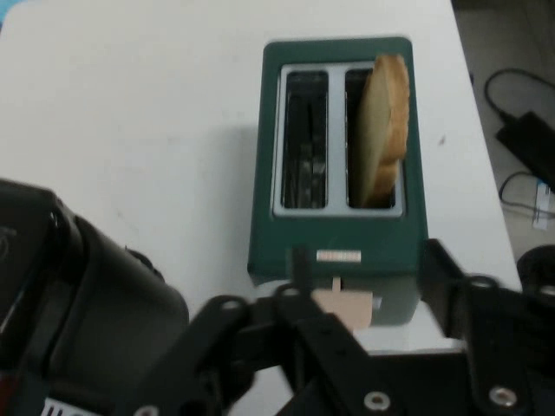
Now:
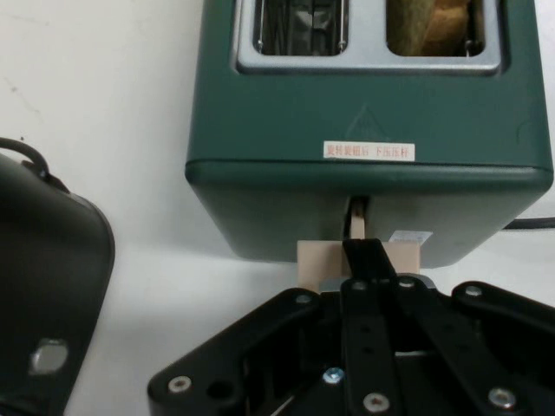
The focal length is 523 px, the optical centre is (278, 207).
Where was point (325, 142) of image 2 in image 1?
[317, 250]
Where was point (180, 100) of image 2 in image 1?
[229, 219]
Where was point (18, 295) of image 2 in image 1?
[145, 342]
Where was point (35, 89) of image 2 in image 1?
[134, 214]
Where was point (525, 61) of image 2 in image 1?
[415, 211]
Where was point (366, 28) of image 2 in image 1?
[337, 194]
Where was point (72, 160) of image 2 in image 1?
[159, 260]
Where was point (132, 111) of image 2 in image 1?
[197, 227]
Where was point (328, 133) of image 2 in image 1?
[319, 248]
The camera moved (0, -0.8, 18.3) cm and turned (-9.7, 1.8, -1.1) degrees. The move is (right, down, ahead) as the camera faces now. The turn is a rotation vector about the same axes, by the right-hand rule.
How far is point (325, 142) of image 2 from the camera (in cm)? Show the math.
Match in image 1: (317, 250)
Lens distortion: small
Corrected for the turn = (317, 250) rotated by (9.7, -1.8, 1.1) degrees = (301, 162)
Disparity in x = 301 - 325 = -24 px
Pixels from centre = 301 - 278 = 23 px
Depth = (focal length * move right - pixels from centre * move ahead) / disparity = (523 * 0 - 23 * 18.3) / (-24) = (0 - 420.9) / (-24) = -420.9 / (-24) = 17.5 cm
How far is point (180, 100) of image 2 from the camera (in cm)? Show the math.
Match in image 1: (229, 219)
Lens distortion: small
Corrected for the turn = (229, 219) rotated by (9.7, -1.8, 1.1) degrees = (212, 129)
Disparity in x = 212 - 180 = 32 px
Pixels from centre = 212 - 278 = -66 px
Depth = (focal length * move right - pixels from centre * move ahead) / disparity = (523 * 0 - (-66) * 18.3) / 32 = (0 - (-1207.8)) / 32 = 1207.8 / 32 = 37.7 cm
